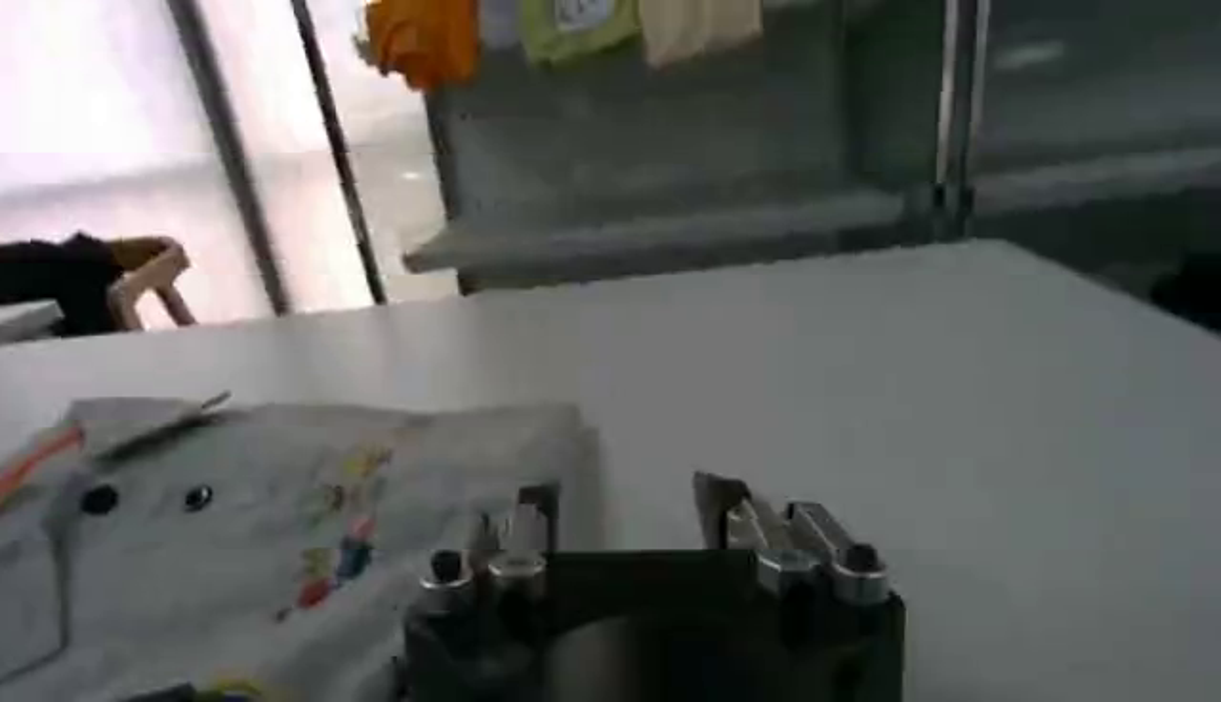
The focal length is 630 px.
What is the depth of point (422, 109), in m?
1.605
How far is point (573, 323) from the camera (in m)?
0.525
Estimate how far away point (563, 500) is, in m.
0.298
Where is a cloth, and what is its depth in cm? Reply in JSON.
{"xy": [149, 590], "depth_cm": 26.0}
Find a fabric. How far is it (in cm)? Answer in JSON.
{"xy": [569, 35], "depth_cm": 100.9}
